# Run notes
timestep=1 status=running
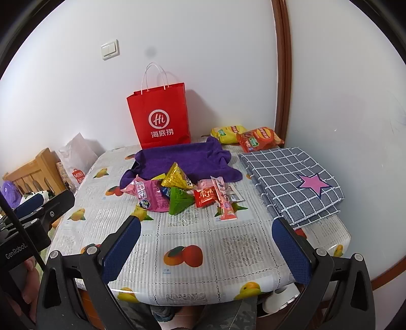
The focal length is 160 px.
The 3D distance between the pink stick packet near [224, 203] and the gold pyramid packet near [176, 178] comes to 6 inches.
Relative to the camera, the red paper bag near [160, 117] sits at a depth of 23 inches.
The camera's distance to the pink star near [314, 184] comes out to 15 inches.
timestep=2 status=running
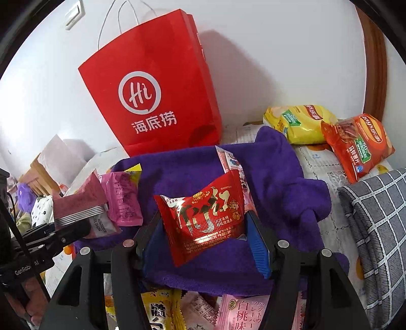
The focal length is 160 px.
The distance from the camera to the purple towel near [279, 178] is 8 inches.
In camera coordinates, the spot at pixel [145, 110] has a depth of 10 inches.
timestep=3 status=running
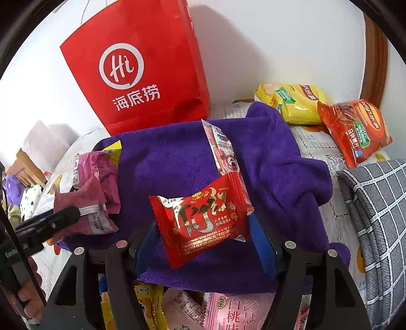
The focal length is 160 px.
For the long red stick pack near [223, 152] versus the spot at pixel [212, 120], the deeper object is the spot at pixel [212, 120].
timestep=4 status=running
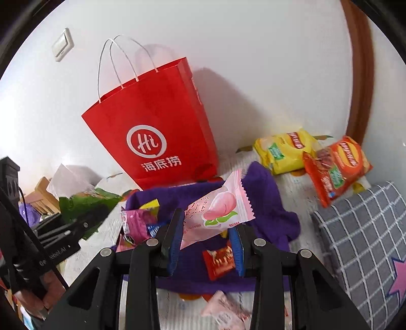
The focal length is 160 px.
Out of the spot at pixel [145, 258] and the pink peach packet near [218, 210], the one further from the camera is the pink peach packet near [218, 210].
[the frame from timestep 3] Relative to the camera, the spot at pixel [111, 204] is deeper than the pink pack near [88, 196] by 1 inch.
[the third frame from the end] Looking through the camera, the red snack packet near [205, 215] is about 4 inches away.
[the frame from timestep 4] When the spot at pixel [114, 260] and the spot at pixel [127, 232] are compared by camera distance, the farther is the spot at pixel [127, 232].
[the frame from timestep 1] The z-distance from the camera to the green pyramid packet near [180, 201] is 15 inches.
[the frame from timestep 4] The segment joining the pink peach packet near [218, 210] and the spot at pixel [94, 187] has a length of 26 inches.
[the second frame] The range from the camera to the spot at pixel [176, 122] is 11 inches.
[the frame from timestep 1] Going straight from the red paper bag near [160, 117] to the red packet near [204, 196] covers 15 inches.
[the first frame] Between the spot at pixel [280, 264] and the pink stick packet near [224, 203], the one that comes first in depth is the spot at pixel [280, 264].
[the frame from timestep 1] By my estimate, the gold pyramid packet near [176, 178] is 16 inches from the camera.
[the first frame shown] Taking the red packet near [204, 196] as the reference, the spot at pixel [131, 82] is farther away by 7 inches.
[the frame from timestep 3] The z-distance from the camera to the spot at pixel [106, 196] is 7 inches.
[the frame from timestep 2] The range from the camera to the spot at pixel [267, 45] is 9 inches.
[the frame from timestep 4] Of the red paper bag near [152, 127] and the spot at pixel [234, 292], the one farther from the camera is the red paper bag near [152, 127].
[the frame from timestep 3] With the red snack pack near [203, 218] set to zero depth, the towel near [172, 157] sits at 5 inches.
